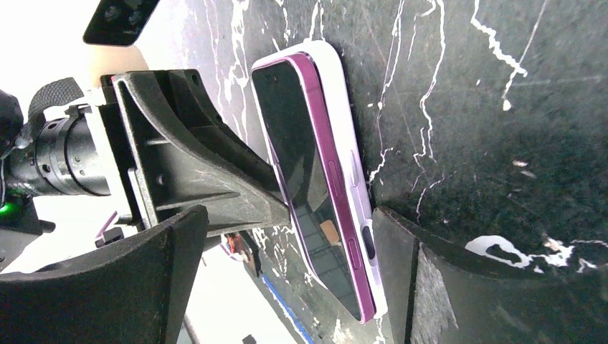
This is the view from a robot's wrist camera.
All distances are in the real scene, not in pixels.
| pixel (426,28) to pixel (273,114) dist | 8.7 cm |
| pixel (59,212) to pixel (329,324) dist | 62.0 cm |
| pixel (204,113) to pixel (384,45) dist | 13.5 cm |
| pixel (329,324) camera range | 27.5 cm |
| d_depth(pixel (273,114), pixel (590,67)) | 9.4 cm |
| proximity winner pixel (426,28) vs pixel (59,212) | pixel (426,28) |
